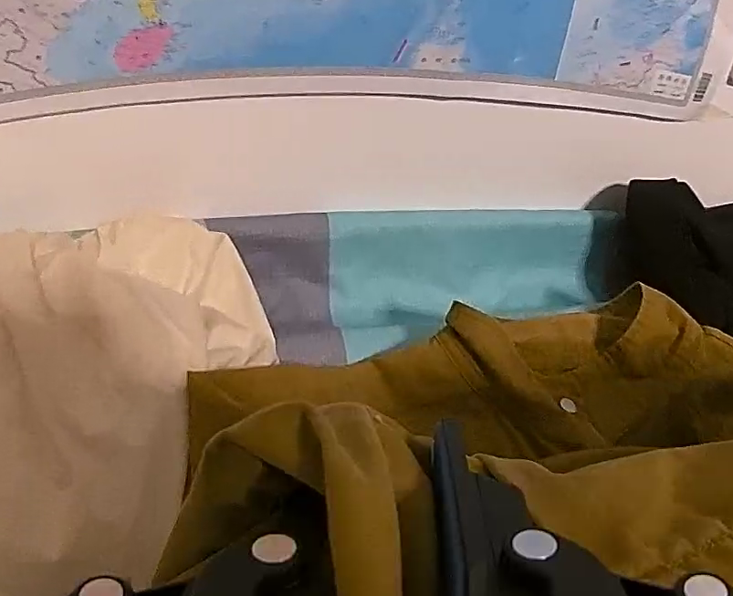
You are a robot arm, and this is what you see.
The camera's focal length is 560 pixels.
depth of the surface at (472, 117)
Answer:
The image puts the surface at (472, 117) at a depth of 38.4 cm.
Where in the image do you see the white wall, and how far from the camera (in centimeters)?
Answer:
(304, 156), 37.9 cm
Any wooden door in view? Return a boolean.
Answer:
false
